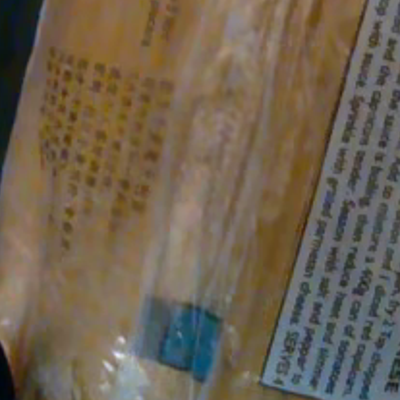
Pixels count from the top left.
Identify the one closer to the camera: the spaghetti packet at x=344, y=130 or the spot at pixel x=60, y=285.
Pretty sure it's the spaghetti packet at x=344, y=130.
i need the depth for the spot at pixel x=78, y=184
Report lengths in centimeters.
Depth: 8.1 cm.
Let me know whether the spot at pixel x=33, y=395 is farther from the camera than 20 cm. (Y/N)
N
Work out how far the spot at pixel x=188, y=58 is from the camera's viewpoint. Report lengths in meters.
Looks like 0.070 m.
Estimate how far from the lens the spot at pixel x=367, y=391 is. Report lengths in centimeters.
That's 7.3 cm.
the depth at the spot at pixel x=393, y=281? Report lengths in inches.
It's about 2.7 in away.
